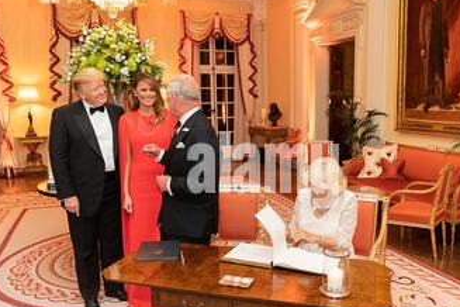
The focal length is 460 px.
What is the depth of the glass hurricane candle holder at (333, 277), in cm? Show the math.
Edge pixels: (335, 250), (335, 298)
True size ≈ 20.0 cm
Size in pixels = 298 − 250 = 48 px
Distance = focal length × true size ÷ size in pixels = 460 × 20.0 ÷ 48 = 191.7 cm
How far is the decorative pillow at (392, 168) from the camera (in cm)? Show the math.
Edge pixels: (379, 163), (404, 163)
True size ≈ 32.4 cm
Size in pixels = 404 − 379 = 25 px
Distance = focal length × true size ÷ size in pixels = 460 × 32.4 ÷ 25 = 596.2 cm
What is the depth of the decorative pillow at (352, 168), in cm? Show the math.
Edge pixels: (342, 166), (363, 166)
True size ≈ 28.8 cm
Size in pixels = 363 − 342 = 21 px
Distance = focal length × true size ÷ size in pixels = 460 × 28.8 ÷ 21 = 630.9 cm
